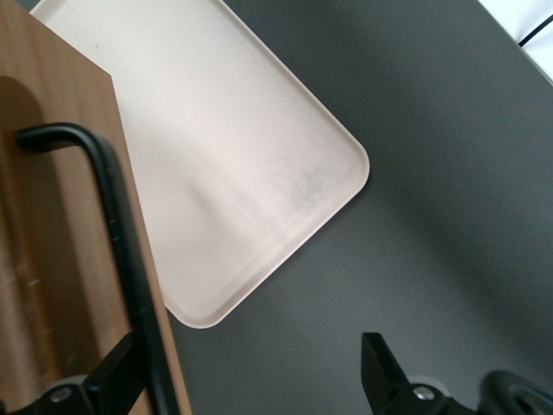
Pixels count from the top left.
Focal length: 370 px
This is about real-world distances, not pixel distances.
Between the point at 529,368 and the point at 337,287, the distance is 8.7 inches.
Comparing the point at 529,368 with the point at 0,321, the object at greater depth is the point at 529,368.
The range from the camera to the black handle seen at 121,242 is 5.1 inches.
The camera sees the point at 167,337 at a depth of 5.7 inches.
